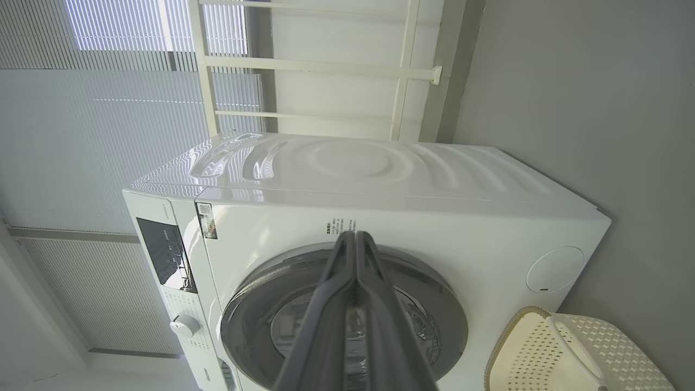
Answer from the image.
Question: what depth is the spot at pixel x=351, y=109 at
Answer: 1.092 metres.

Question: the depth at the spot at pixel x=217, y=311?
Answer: 0.477 metres.

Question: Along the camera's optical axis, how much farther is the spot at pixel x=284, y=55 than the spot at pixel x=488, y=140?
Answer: 0.242 metres.

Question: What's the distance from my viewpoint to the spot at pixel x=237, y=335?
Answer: 0.444 metres.

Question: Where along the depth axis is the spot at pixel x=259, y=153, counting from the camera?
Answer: 0.543 metres.

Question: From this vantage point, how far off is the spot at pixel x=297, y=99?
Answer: 1.078 metres.

